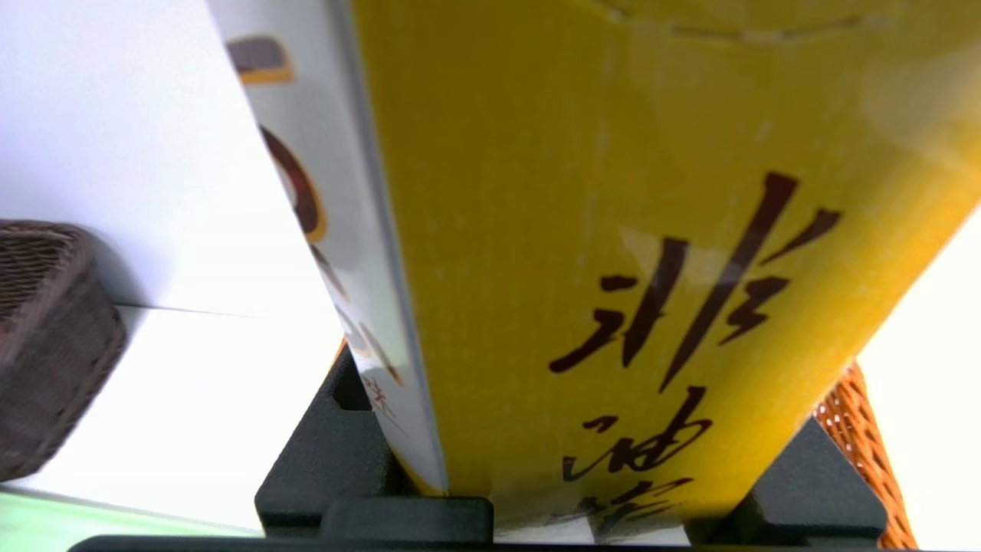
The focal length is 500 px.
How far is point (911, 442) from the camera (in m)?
0.328
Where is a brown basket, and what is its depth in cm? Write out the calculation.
Position in the image: (63, 332)
Edge pixels: (62, 225), (62, 442)
Size in pixels = 442 - 225 = 217 px
True size ≈ 16.2 cm
Distance from the camera = focal length * true size / size in pixels = 500 * 16.2 / 217 = 37.3 cm
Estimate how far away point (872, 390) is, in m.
0.353
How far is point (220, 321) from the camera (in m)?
0.440
